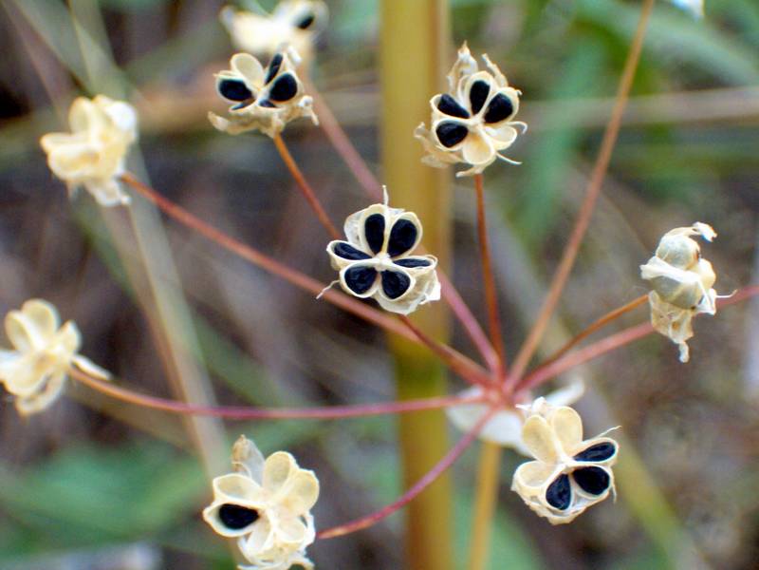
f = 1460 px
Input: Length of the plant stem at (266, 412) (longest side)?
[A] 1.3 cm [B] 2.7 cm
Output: B
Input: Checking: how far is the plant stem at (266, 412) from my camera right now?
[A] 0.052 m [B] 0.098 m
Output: B
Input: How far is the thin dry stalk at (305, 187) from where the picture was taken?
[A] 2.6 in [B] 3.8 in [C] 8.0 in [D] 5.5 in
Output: B
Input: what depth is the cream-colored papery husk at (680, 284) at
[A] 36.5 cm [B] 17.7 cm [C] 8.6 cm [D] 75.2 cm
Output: C
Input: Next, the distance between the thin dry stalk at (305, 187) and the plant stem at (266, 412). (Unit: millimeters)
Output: 15 mm.
